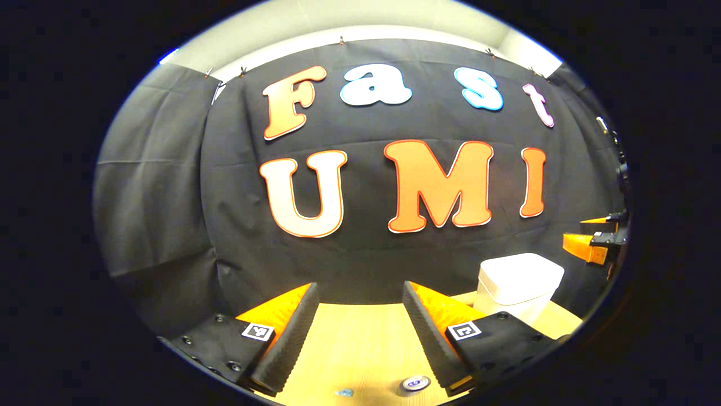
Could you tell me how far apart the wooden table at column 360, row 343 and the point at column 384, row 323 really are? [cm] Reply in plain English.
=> The wooden table at column 360, row 343 and the point at column 384, row 323 are 11.0 centimetres apart.
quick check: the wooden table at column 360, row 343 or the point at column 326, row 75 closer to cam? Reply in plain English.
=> Of the wooden table at column 360, row 343 and the point at column 326, row 75, the shallower in depth is the wooden table at column 360, row 343.
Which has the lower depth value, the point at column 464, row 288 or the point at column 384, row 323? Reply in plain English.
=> Comparing the point at column 464, row 288 and the point at column 384, row 323, the smaller distance from the camera belongs to the point at column 384, row 323.
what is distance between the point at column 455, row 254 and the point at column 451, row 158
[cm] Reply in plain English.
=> As the crow flies, the point at column 455, row 254 to the point at column 451, row 158 is 34.8 centimetres.
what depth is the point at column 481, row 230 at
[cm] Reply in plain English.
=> Looking through the camera, the point at column 481, row 230 is about 49.4 centimetres away.
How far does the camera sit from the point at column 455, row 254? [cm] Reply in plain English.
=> The camera sees the point at column 455, row 254 at a depth of 51.8 centimetres.
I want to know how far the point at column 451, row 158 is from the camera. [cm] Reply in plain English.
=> Looking through the camera, the point at column 451, row 158 is about 47.4 centimetres away.
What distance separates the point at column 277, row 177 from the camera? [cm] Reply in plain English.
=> The point at column 277, row 177 has a depth from the camera of 56.9 centimetres.
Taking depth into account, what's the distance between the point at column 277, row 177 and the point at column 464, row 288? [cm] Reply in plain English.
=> distance from the point at column 277, row 177 to the point at column 464, row 288 is roughly 82.7 centimetres
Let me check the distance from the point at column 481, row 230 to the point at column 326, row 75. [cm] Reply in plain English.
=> The 3D distance between the point at column 481, row 230 and the point at column 326, row 75 comes to 85.5 centimetres.
